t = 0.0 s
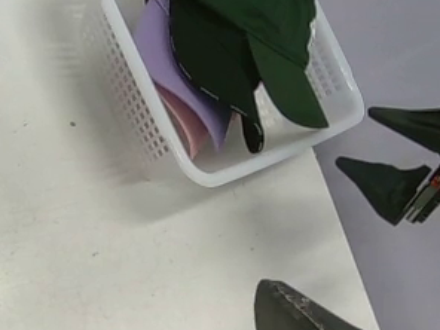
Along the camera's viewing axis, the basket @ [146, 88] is 555 millimeters out.
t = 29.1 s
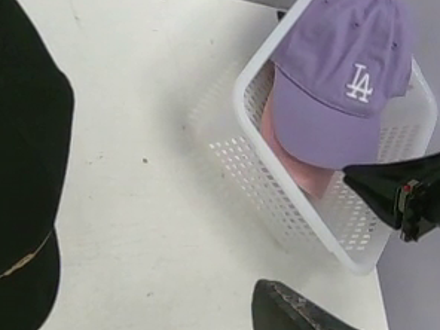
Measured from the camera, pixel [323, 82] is 718 millimeters away.
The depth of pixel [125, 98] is 627 millimeters.
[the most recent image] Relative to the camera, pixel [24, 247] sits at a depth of 270 millimeters.
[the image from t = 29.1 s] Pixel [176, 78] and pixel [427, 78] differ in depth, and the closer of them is pixel [176, 78].
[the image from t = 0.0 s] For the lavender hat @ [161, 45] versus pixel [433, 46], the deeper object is pixel [433, 46].
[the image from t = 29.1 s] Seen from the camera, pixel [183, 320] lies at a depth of 605 millimeters.
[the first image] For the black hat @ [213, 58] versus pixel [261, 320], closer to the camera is pixel [261, 320].
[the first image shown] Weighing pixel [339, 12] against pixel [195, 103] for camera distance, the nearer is pixel [195, 103].
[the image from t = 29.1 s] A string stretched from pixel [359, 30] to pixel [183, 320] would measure 390 millimeters.
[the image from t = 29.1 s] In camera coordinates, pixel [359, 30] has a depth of 726 millimeters.
